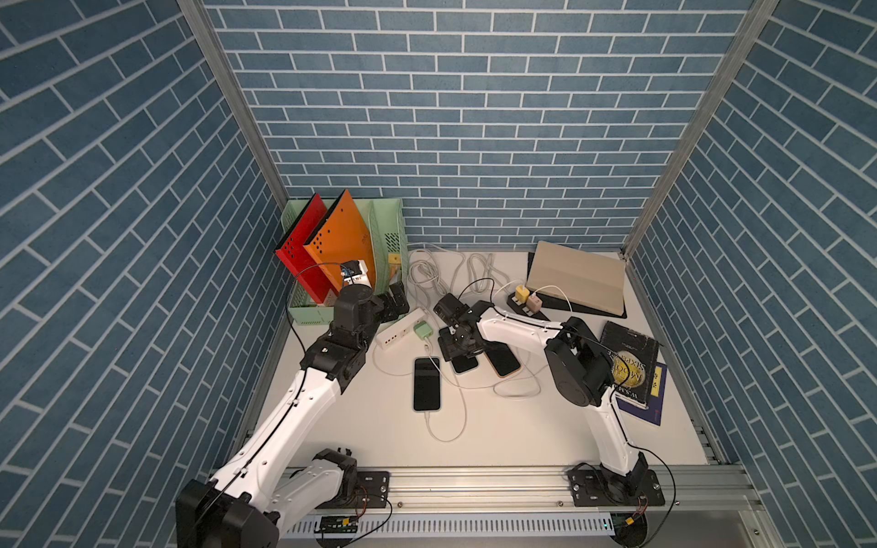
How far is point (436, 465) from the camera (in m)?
0.789
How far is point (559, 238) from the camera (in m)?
1.241
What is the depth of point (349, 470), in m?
0.661
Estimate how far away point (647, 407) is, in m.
0.857
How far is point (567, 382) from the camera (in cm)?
56.1
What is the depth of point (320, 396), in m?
0.493
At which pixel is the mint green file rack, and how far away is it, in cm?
(293, 209), 100.3 cm
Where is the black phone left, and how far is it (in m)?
(426, 375), 0.916 m
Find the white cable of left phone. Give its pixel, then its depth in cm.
(461, 390), 90.5 cm
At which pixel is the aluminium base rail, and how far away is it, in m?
(414, 491), 0.765 m
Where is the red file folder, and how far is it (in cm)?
(291, 248), 84.2 cm
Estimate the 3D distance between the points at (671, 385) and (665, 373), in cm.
3.4
